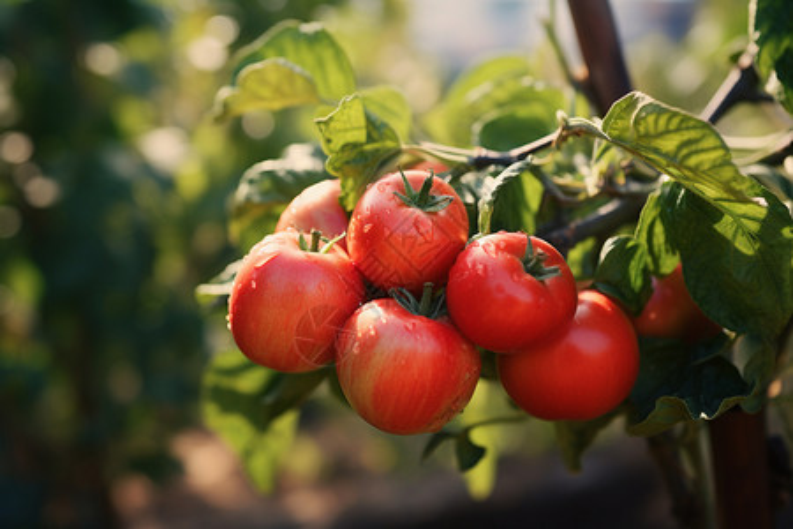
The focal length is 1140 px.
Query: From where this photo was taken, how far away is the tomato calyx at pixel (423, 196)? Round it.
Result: 55 cm
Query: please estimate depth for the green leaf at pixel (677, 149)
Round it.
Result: 52 cm
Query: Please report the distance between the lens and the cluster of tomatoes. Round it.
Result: 55 cm
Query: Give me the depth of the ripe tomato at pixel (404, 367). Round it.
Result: 53 cm
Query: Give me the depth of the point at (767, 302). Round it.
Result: 57 cm
